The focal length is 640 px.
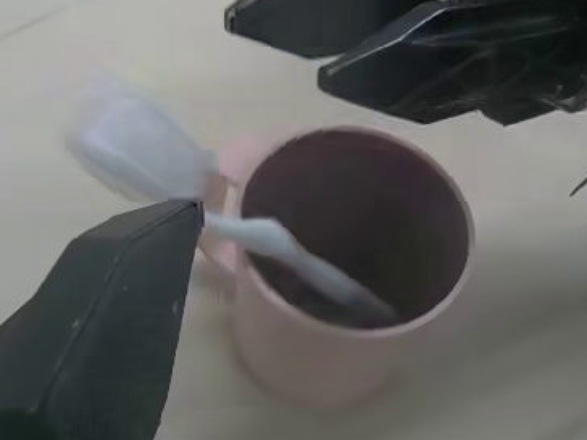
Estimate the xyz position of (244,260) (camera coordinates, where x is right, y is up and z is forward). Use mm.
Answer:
(-15, -12, 205)

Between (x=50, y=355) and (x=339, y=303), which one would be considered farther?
(x=339, y=303)

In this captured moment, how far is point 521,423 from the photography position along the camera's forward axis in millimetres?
278

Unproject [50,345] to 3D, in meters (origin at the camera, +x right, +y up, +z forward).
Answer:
(-0.023, -0.012, 0.065)

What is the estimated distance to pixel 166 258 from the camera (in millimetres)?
89

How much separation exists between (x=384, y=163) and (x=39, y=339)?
0.578ft

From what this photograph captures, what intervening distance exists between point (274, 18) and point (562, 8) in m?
0.077

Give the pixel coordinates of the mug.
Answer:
[326,360]

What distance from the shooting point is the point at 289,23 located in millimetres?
171

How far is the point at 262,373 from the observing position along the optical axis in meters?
0.266

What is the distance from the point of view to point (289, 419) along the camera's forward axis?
0.264 meters

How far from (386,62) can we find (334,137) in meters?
0.078

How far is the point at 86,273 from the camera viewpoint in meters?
0.075

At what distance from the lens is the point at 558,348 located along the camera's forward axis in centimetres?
29.7

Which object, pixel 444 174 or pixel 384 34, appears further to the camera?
pixel 444 174

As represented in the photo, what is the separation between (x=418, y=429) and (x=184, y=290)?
204 millimetres

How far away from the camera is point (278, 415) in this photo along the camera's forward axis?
0.867 ft
